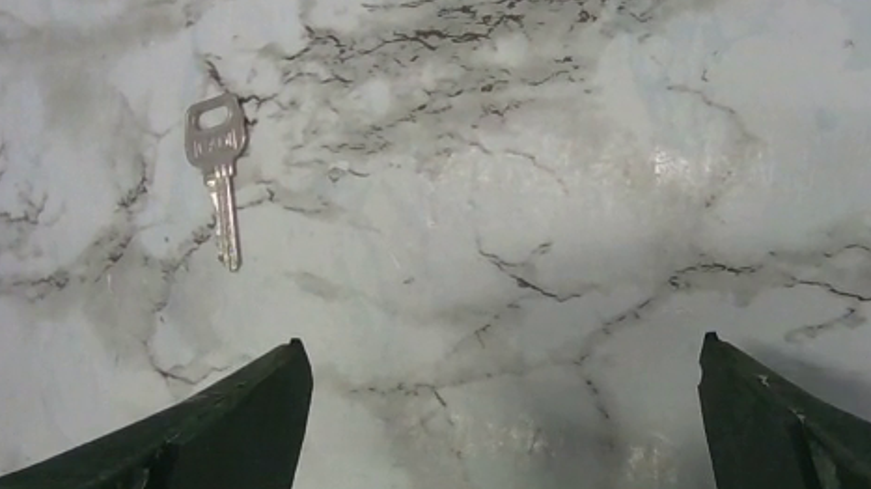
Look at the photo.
### Are my fingertips within 0.067 m of the small silvery key? Return a boolean.
False

